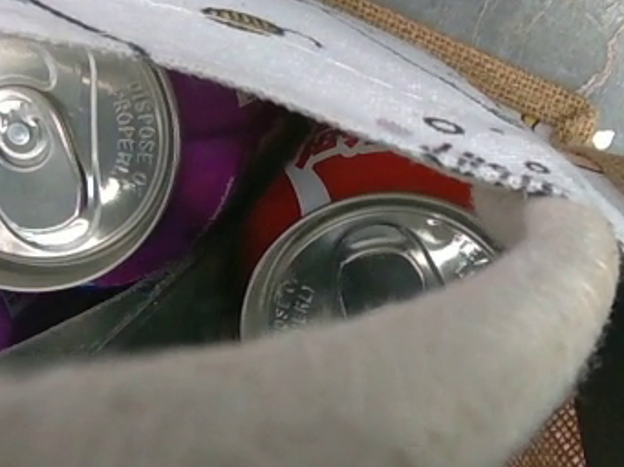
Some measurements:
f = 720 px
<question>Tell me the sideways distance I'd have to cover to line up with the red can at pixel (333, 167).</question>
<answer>Left 0.010 m</answer>
